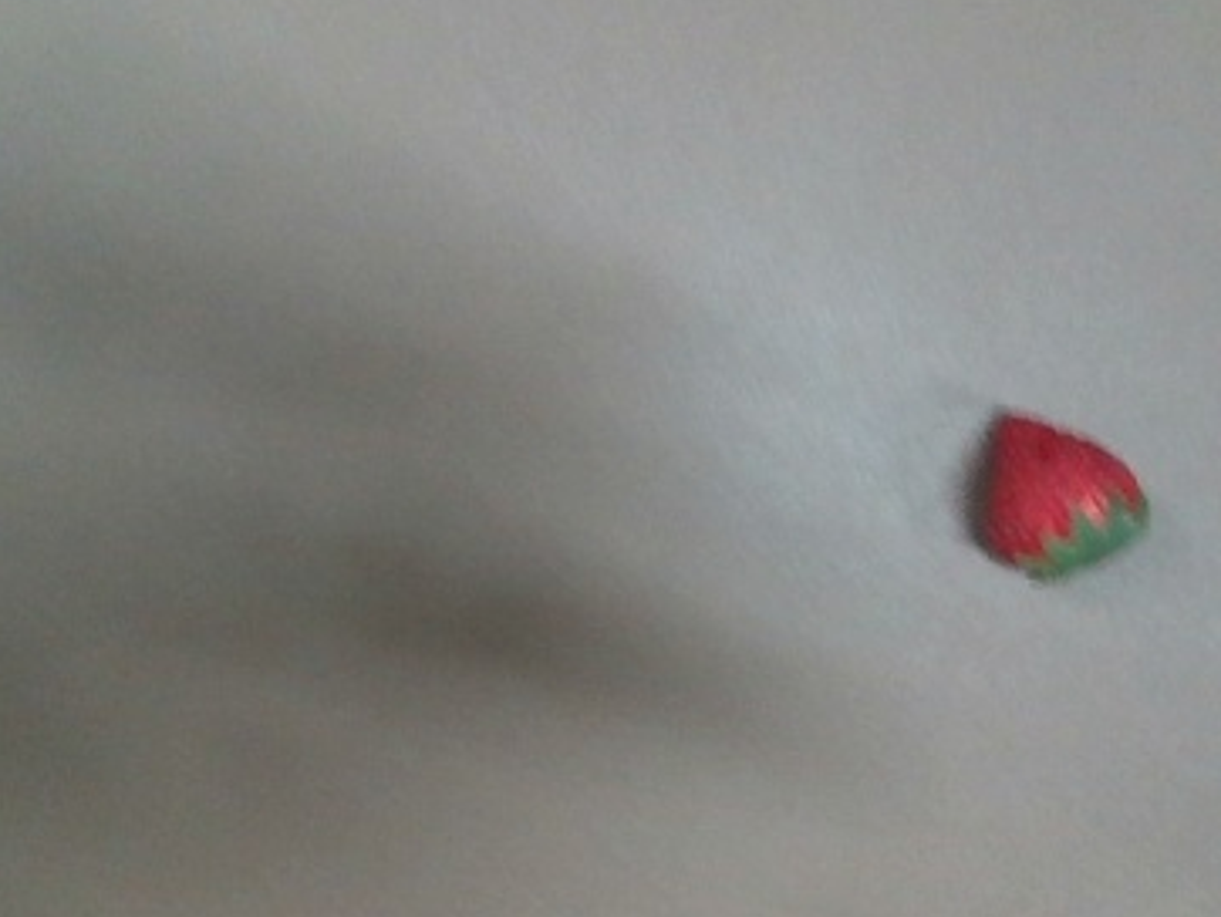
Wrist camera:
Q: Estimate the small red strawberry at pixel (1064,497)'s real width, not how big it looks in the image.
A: 32 mm
